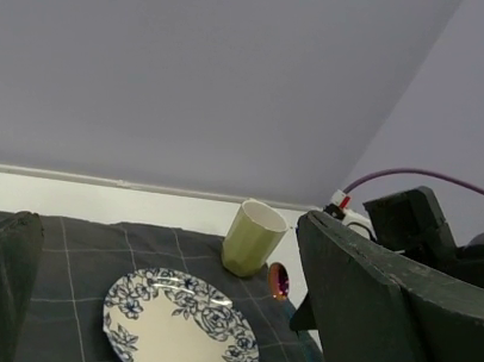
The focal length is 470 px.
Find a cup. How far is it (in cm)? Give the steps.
Pixel: (254, 237)
Edge pixels: (235, 274), (269, 206)
Size in pixels = sqrt((269 - 235)**2 + (274 - 206)**2) = 76 px
Real size ~ 12.4 cm
Depth = focal length * real size / size in pixels = 470 * 12.4 / 76 = 76.7 cm
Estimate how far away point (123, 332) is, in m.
0.569
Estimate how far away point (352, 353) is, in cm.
10.5
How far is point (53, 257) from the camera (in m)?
0.627
